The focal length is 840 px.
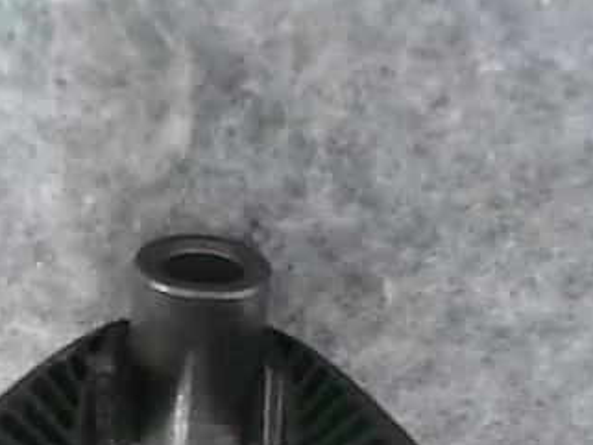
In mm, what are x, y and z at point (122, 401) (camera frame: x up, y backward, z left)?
(-25, -115, 24)

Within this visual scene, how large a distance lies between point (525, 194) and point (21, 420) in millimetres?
74

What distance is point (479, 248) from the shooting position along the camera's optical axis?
124 millimetres

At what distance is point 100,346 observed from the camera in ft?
0.393

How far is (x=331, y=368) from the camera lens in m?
0.115

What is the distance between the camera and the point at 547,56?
0.113 metres

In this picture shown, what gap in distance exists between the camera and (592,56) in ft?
0.372

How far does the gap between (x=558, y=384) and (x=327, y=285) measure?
0.040 m

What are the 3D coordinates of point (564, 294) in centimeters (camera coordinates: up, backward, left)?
(-1.1, -12.8, -3.9)

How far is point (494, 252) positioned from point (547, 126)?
20 mm

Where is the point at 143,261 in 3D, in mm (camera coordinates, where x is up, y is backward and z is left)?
(-5, -110, 20)

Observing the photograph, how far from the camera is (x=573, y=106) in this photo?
116mm

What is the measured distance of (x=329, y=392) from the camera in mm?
112

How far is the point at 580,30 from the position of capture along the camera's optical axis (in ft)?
0.367

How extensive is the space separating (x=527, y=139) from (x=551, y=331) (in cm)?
3.1

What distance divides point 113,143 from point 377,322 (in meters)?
0.048

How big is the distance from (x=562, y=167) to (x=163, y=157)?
5.5cm

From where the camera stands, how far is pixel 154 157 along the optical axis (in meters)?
0.116
